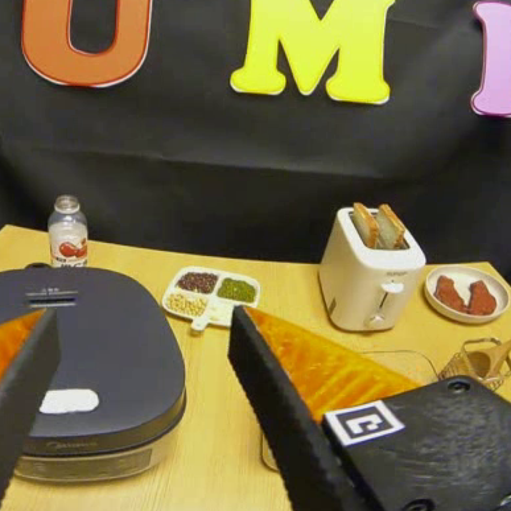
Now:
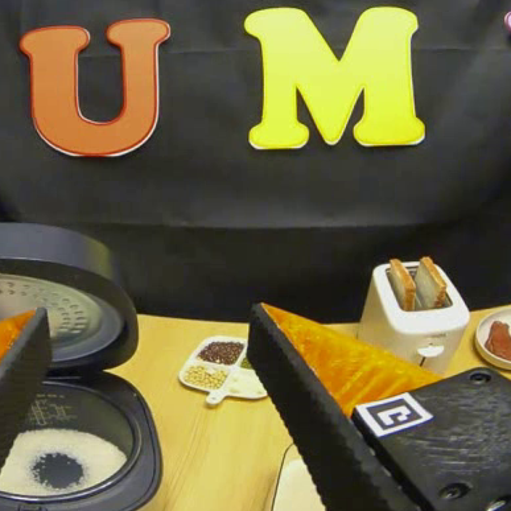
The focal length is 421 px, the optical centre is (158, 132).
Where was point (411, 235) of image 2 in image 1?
[369, 189]
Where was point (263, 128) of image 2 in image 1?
[244, 73]
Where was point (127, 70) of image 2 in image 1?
[121, 6]
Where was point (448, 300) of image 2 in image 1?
[406, 244]
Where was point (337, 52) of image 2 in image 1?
[319, 12]
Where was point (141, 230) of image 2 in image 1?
[120, 161]
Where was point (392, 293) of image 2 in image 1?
[356, 232]
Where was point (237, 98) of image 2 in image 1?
[223, 42]
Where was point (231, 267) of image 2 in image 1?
[204, 202]
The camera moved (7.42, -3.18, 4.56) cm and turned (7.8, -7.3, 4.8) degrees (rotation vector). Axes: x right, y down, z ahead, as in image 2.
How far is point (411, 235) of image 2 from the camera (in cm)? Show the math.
Same point in image 1: (369, 189)
Lens distortion: too large to triangulate
Depth by eye ≈ 66.3 cm
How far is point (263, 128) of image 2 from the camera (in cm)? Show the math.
Same point in image 1: (244, 73)
Lens distortion: too large to triangulate
Depth by eye ≈ 76.2 cm
